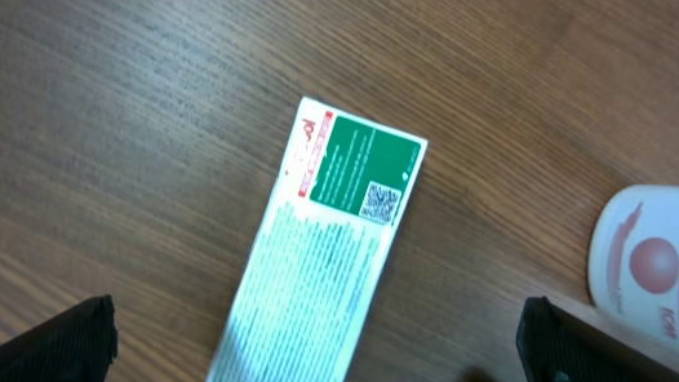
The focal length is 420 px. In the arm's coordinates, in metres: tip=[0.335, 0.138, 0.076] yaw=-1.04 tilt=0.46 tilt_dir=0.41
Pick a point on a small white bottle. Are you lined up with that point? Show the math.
Small white bottle: pixel (661, 240)
Where the gripper would land: (306, 257)
Offset right in the picture ≈ 0.133 m
Offset up in the picture ≈ 0.009 m
Picture right, in the arm's axes = (cos(yaw), sin(yaw)) = (cos(-1.04), sin(-1.04)) = (0.506, -0.862)
Picture up, in the arm's axes = (-sin(yaw), cos(yaw)) = (0.862, 0.506)
Move = offset right * picture right + offset up * picture up = 0.133 * (0.506, -0.862) + 0.009 * (0.862, 0.506) = (0.075, -0.110) m
Target = tip + move = (0.335, 0.138) + (0.075, -0.110) = (0.410, 0.028) m
Length of the move = sqrt(0.075^2 + (-0.110)^2) = 0.133 m
Lined up (within 0.02 m)? 0.133 >= 0.02, so no
